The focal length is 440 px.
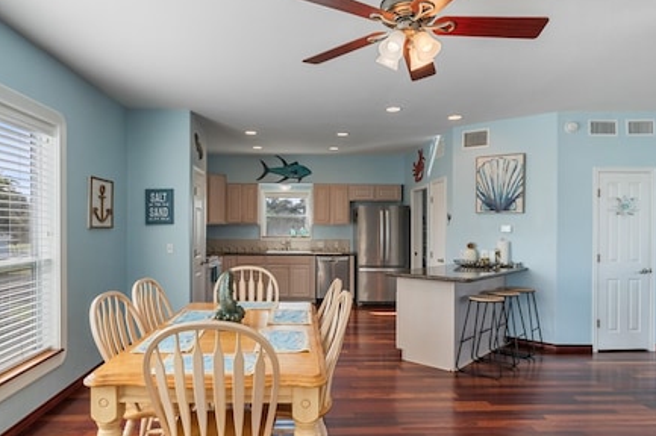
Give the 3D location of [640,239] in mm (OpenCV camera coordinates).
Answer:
(3309, 240, 4931)

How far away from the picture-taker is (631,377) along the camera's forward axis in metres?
4.03

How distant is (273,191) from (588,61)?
18.0ft

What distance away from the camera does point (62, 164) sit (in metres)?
3.17

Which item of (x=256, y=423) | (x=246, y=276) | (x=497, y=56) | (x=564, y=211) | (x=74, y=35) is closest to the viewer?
(x=256, y=423)

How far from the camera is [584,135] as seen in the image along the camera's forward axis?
16.2ft

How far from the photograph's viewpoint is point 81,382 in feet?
11.4

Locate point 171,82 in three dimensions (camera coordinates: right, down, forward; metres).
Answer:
(-1.30, -1.12, 3.61)

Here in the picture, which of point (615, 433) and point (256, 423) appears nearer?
point (256, 423)

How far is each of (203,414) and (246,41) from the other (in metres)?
2.21

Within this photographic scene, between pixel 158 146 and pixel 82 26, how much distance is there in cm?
198

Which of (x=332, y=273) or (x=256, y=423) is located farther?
(x=332, y=273)

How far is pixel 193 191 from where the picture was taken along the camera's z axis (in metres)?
4.66

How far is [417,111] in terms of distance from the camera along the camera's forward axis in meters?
4.72

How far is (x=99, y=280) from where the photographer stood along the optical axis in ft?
12.4

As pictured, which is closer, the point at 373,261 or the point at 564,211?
the point at 564,211

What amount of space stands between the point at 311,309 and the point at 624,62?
2882 millimetres

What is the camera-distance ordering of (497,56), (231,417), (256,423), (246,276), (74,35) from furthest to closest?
(246,276)
(497,56)
(74,35)
(231,417)
(256,423)

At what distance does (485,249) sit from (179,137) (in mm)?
3696

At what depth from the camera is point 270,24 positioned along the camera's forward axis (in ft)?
8.49

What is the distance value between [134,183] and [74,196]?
1062mm

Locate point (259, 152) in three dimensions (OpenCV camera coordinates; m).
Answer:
(-1.16, -1.10, 7.40)

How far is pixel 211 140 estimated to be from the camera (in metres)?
6.30
